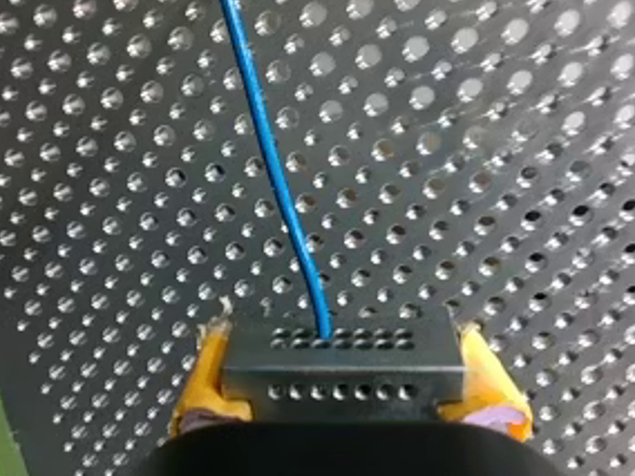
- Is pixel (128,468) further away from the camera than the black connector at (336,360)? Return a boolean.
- true
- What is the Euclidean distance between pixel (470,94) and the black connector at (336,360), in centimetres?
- 19.7 cm
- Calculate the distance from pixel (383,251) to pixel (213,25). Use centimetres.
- 12.5 cm
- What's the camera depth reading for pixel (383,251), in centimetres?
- 31.5 cm
